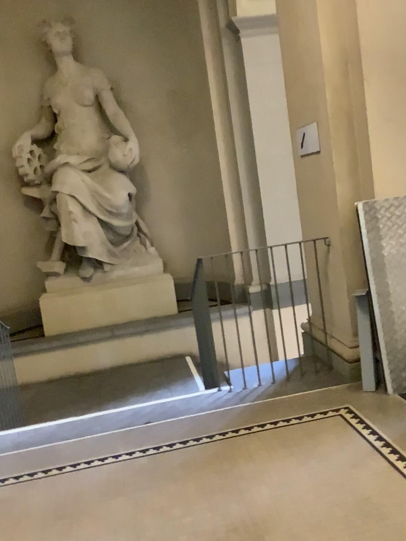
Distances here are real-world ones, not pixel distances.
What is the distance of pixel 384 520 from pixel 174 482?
1.08 m

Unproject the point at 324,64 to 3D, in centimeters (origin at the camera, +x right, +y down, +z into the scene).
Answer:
(81, -138, 382)

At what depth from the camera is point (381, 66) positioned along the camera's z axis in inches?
144

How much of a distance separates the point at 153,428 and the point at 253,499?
1.11 meters

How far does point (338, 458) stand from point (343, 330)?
138cm

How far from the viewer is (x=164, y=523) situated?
103 inches

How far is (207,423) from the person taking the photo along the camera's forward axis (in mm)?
3619

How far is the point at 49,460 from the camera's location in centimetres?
341

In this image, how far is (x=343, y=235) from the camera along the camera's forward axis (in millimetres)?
3958

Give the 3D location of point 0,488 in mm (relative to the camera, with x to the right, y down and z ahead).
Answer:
(-1113, 1200, 3177)

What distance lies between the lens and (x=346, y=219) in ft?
12.8

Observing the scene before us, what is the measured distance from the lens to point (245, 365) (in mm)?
4218

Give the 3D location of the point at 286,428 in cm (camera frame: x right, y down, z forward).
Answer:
(49, 94, 340)

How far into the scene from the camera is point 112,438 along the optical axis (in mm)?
3576

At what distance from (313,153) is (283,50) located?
0.78m

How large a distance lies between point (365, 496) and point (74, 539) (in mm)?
1318

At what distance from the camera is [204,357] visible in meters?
4.24
